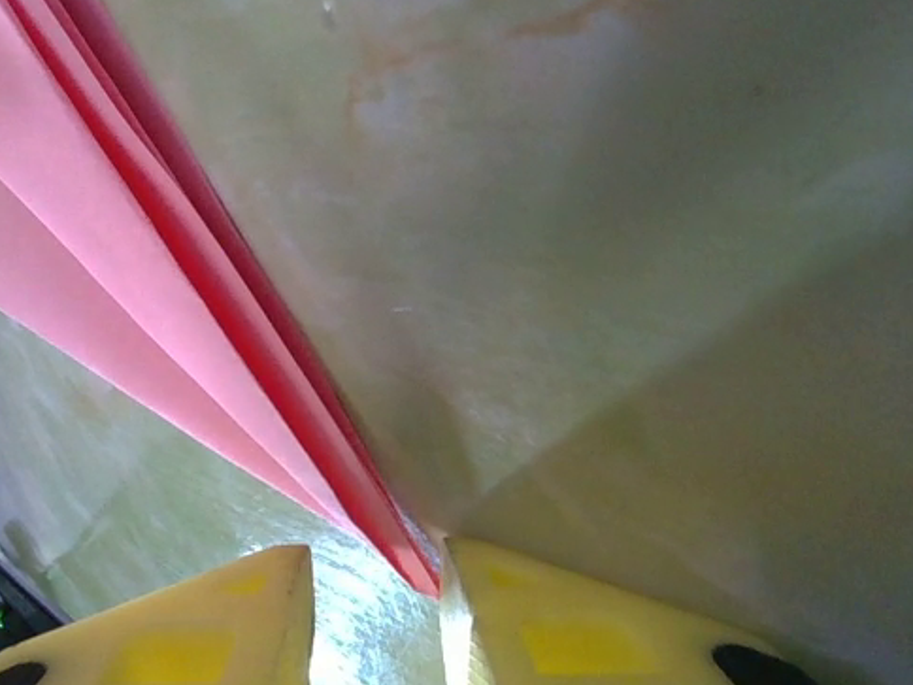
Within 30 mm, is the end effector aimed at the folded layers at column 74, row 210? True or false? false
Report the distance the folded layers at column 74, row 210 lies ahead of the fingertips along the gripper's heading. 3.6 cm or so.
